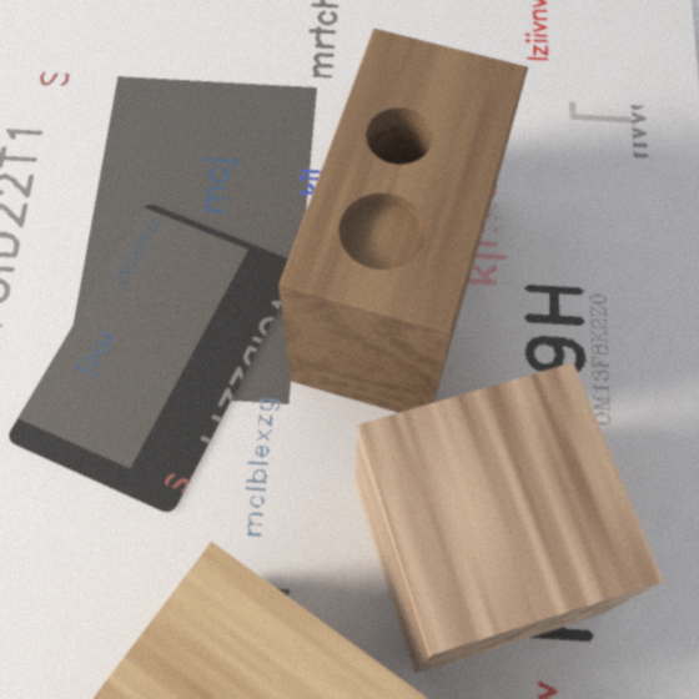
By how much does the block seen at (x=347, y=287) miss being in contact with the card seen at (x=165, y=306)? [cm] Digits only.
1.0

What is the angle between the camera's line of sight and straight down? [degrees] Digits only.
22

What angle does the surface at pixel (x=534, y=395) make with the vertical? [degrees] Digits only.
90

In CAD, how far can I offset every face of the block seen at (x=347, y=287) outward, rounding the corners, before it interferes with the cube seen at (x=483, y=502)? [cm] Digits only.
1.1

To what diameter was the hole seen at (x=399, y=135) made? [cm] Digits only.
1.7

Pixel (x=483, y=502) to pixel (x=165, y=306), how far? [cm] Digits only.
12.5

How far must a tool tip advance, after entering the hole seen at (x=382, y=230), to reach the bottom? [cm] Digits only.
0.5

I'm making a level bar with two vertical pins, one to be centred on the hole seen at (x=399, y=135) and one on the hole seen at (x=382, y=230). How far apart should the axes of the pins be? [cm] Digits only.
2.7

